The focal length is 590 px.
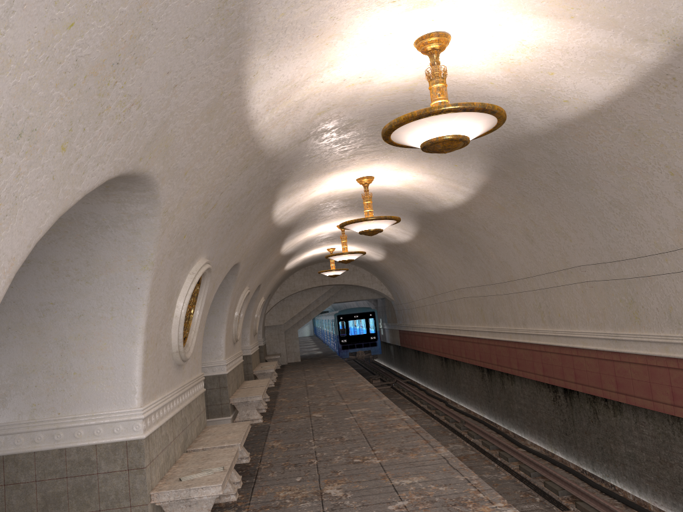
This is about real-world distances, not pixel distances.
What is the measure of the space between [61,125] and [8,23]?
66 cm

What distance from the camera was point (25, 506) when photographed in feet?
16.0

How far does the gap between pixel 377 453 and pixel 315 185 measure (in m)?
4.03

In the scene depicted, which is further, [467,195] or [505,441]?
[505,441]

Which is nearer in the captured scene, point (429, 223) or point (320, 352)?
point (429, 223)

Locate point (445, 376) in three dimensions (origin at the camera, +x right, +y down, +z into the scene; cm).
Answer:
(315, 363, 1783)

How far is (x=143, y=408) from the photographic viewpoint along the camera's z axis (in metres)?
5.05

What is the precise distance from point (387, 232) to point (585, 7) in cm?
1076

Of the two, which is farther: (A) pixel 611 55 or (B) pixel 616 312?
(B) pixel 616 312

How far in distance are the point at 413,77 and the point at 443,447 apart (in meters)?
4.68

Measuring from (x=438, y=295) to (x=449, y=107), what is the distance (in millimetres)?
12749

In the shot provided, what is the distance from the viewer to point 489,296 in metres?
12.5

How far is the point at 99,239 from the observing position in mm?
4576

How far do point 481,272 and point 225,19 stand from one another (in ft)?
32.7

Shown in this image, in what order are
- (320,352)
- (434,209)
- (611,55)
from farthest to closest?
1. (320,352)
2. (434,209)
3. (611,55)

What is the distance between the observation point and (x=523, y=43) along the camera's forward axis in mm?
4928

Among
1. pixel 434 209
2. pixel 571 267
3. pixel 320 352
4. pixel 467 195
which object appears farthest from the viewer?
pixel 320 352

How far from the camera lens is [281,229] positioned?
11.1m

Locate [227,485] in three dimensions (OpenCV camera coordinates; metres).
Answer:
(-1.21, 2.44, 6.31)

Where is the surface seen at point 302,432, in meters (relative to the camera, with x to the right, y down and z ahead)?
(-0.64, 2.88, 9.67)

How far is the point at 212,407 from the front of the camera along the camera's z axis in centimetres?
1088

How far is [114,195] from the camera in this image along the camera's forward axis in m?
4.11

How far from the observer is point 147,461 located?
505 centimetres
